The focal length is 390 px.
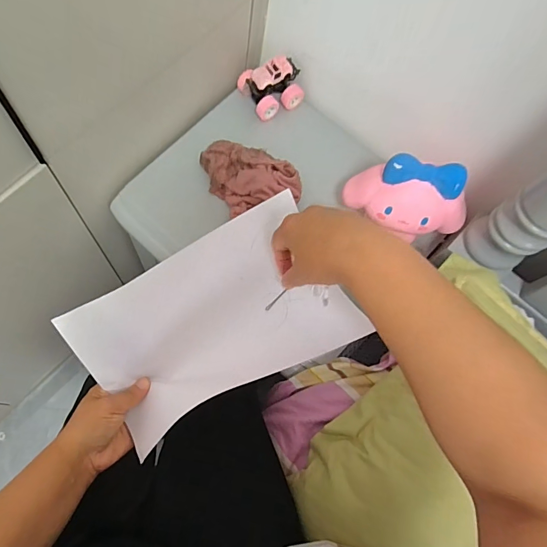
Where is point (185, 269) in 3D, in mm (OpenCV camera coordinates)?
(-97, -2, 413)

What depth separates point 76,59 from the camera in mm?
477

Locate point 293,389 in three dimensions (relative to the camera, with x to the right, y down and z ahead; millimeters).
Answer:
(27, 177, 574)

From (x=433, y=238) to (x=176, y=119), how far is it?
1.541 ft

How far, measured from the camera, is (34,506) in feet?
1.018

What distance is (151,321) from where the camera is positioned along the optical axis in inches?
15.87

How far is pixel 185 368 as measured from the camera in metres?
0.436

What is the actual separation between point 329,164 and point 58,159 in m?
0.440

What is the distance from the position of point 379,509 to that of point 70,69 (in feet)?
2.049

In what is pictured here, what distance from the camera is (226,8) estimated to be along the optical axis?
61.8cm

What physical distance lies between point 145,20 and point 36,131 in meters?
0.200

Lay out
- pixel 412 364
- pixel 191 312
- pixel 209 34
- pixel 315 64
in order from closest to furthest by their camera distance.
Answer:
pixel 412 364
pixel 191 312
pixel 209 34
pixel 315 64

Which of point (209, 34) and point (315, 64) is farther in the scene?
point (315, 64)

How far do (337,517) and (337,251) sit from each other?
0.323 metres

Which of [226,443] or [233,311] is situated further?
[226,443]

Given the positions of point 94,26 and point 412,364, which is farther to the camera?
point 94,26

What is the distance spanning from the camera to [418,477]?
0.406 meters

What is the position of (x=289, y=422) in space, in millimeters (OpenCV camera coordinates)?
(20, 213, 538)

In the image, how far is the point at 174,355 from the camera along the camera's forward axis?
426mm

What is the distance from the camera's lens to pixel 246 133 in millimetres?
721

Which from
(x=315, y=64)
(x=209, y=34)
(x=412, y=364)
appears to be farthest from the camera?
(x=315, y=64)

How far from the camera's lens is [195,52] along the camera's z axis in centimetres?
61.7

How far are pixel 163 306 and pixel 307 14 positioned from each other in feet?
1.710
